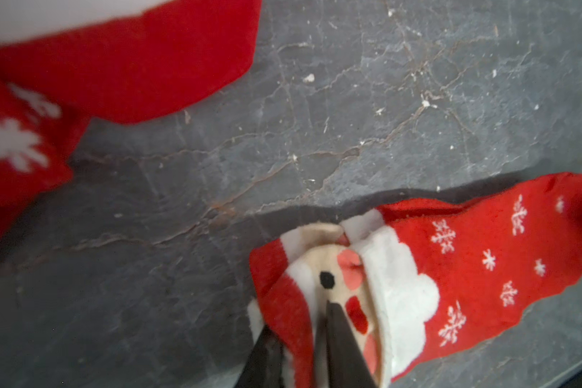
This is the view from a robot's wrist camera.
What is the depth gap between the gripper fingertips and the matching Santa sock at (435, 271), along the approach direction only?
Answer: roughly 2.2 centimeters
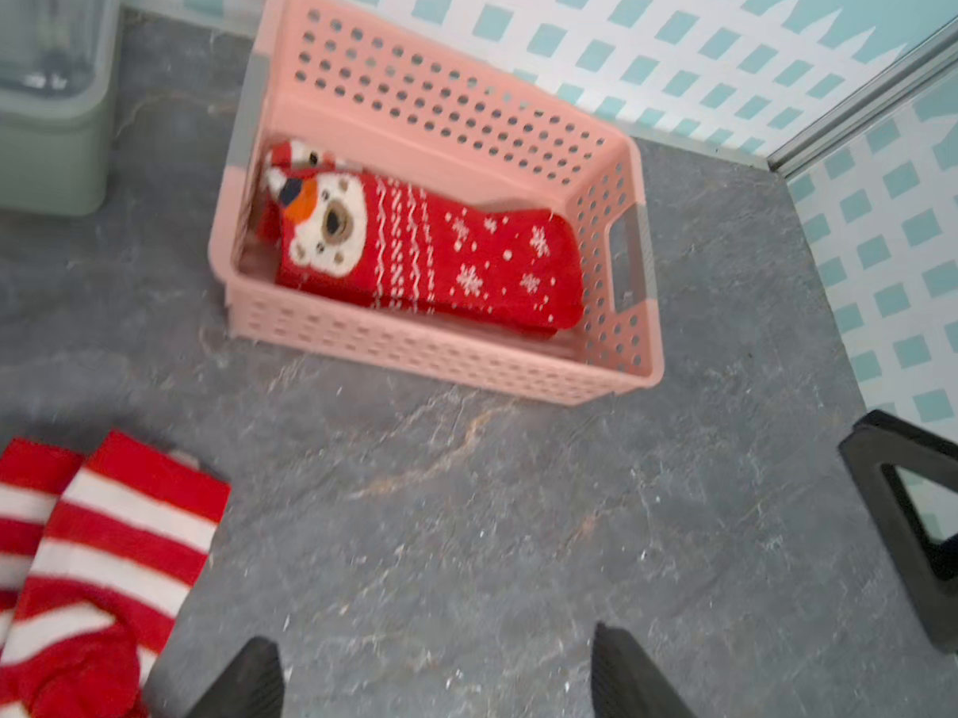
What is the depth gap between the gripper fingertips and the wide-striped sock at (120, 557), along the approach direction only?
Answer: roughly 13.5 centimeters
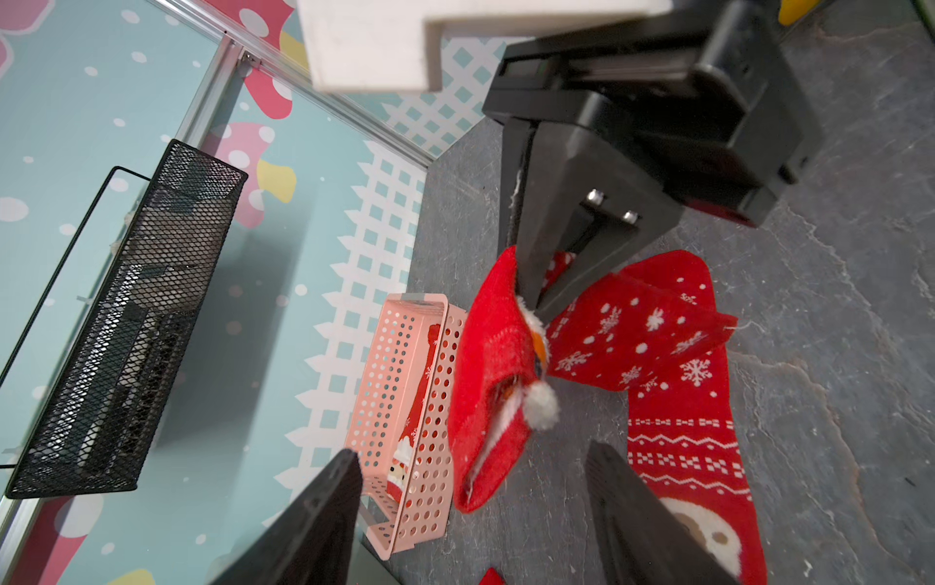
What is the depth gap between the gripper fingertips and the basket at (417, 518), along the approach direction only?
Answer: roughly 17.1 centimeters
